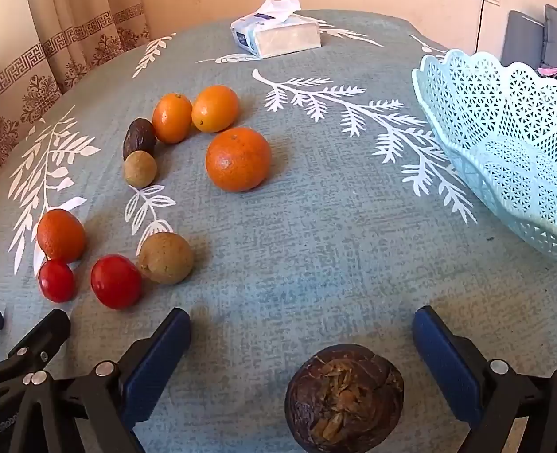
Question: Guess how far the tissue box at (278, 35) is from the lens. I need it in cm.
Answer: Measured from the camera, the tissue box at (278, 35) is 28.8 cm away.

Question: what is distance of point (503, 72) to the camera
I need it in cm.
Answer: In this image, the depth of point (503, 72) is roughly 15.1 cm.

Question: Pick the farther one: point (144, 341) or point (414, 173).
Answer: For point (144, 341) versus point (414, 173), the deeper object is point (414, 173).

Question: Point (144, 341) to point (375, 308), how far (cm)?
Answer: Point (144, 341) and point (375, 308) sit about 9.3 cm from each other.

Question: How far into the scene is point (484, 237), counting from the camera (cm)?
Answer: The distance between the lens and point (484, 237) is 12.0 cm.

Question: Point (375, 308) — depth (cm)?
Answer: From the lens, point (375, 308) is about 10.8 cm away.

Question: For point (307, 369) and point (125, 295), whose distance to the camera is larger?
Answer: In this photo, of point (307, 369) and point (125, 295), the more distant one is point (125, 295).

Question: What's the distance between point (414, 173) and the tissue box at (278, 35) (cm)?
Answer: The distance of point (414, 173) from the tissue box at (278, 35) is about 26.5 cm.

